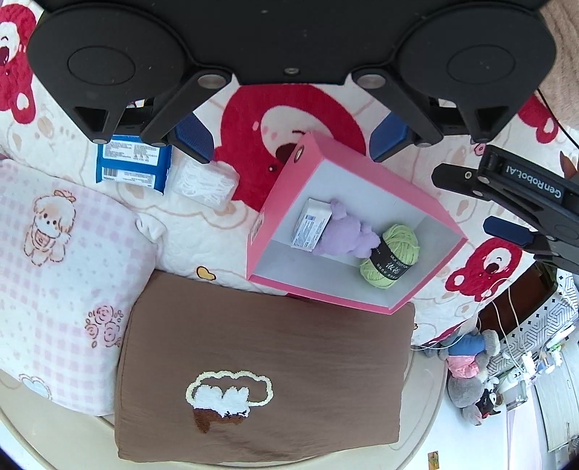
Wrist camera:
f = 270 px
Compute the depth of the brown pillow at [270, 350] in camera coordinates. approximately 43.2 cm
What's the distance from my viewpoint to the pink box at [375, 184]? approximately 28.2 cm
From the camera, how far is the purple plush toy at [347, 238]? approximately 42.6 cm
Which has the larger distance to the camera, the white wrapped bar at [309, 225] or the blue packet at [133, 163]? the white wrapped bar
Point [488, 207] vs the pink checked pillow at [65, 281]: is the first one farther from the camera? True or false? true
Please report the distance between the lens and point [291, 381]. approximately 41.7 cm
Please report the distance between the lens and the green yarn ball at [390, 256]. approximately 42.2 cm
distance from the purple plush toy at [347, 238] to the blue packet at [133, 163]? approximately 34.6 cm
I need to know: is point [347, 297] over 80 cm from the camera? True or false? false
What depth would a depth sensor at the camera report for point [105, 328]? approximately 32.8 cm
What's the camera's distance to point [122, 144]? approximately 31.3 cm
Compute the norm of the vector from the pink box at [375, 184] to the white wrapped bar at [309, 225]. approximately 15.4 cm
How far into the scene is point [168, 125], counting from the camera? approximately 7.6 cm
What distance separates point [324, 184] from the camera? approximately 39.7 cm
